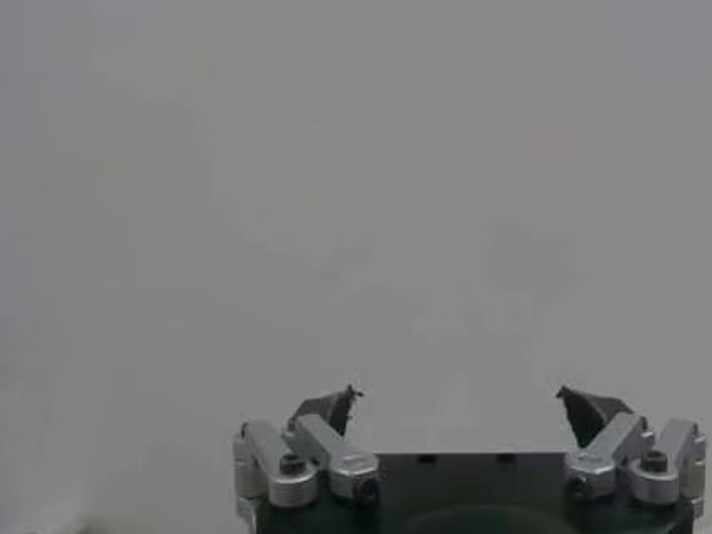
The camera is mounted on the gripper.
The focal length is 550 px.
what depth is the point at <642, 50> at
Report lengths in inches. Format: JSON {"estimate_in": 20.4}
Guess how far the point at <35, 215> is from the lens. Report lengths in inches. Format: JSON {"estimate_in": 22.4}
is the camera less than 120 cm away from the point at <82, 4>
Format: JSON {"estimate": true}
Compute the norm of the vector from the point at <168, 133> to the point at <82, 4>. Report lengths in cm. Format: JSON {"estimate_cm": 14.4}
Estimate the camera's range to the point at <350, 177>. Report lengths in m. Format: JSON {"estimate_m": 0.541}
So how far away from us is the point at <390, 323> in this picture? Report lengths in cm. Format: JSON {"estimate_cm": 54.5}
